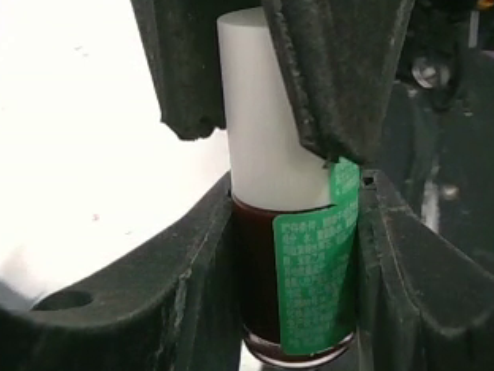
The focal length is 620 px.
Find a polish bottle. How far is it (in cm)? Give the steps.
Position in the image: (293, 198)
Edge pixels: (232, 192), (358, 182)
Apparent span = √((358 − 232)² + (192 − 182)²) = 126 px
Actual span ≈ 2.4 cm
Distance = focal length × actual span ÷ apparent span = 620 × 2.4 ÷ 126 = 11.8 cm
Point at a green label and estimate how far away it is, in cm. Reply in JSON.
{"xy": [315, 241], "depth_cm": 11.5}
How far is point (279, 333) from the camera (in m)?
0.121
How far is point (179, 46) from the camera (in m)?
0.101
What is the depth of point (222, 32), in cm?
10.2
